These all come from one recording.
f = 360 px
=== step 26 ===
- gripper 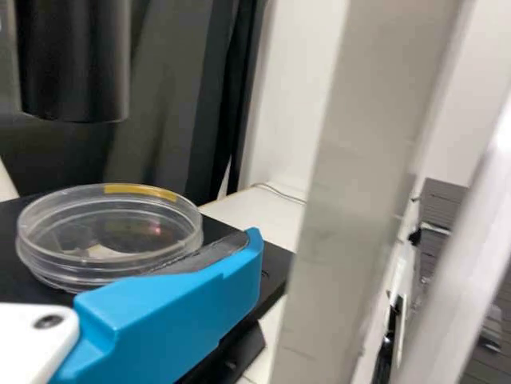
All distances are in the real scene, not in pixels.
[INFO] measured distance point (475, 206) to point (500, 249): 2 cm.
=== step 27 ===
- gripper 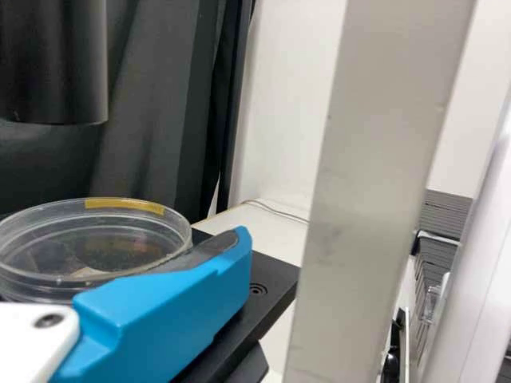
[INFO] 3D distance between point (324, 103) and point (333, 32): 13 cm.
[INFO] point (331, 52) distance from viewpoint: 72 cm.
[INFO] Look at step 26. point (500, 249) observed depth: 14 cm.
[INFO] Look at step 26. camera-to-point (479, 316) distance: 14 cm.
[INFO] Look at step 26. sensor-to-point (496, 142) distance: 14 cm.
